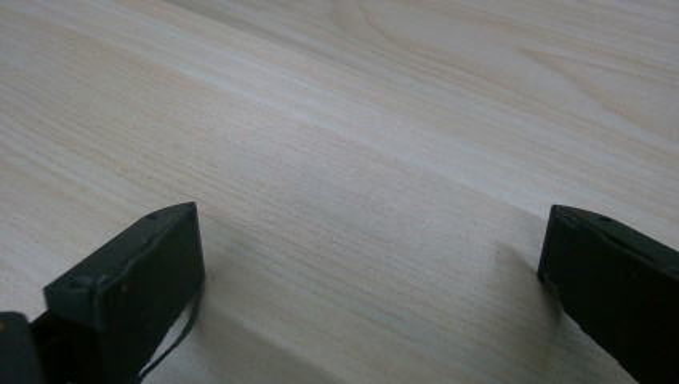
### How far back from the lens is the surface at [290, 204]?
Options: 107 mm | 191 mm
107 mm

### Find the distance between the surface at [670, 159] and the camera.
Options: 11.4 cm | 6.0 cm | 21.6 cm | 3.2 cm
11.4 cm

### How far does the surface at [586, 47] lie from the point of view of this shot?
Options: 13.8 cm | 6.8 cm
13.8 cm

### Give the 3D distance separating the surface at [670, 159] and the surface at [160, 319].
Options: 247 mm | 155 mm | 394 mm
155 mm

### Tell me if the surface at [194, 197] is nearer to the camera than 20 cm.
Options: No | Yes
Yes

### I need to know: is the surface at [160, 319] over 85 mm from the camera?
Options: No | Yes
No

